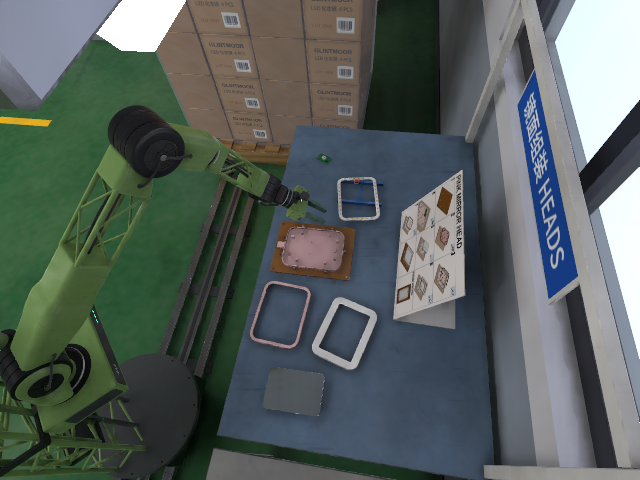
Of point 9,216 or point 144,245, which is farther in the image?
point 9,216

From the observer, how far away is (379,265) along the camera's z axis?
1.303 metres

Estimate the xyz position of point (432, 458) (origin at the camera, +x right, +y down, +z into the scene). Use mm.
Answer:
(301, 585, 1005)

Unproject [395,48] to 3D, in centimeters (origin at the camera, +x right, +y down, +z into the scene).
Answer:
(65.0, -164.7, 322.8)

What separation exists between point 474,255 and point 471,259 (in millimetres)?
20

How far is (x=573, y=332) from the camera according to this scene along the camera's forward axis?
2.792 feet

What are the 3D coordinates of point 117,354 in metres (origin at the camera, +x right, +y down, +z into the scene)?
(-1.083, 0.612, 2.007)

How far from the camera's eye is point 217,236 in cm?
235.3

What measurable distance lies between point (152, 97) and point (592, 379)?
334.0cm

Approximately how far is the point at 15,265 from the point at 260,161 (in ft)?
5.448

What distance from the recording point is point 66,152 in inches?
110.43

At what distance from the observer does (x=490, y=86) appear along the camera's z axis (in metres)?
1.333

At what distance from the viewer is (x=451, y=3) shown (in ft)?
8.669

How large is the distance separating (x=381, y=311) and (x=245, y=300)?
3.619 feet

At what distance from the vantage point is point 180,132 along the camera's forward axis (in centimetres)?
86.0

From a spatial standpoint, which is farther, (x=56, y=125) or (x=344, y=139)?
(x=56, y=125)

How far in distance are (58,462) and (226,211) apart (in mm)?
1574

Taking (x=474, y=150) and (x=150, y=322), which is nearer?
(x=474, y=150)

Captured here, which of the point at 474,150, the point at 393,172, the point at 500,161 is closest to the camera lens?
the point at 500,161

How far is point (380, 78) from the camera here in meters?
3.038

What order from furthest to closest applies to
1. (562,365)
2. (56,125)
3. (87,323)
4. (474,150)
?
1. (56,125)
2. (474,150)
3. (87,323)
4. (562,365)

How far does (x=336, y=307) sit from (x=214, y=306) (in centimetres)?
111.9

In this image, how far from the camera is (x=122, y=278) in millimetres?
2239
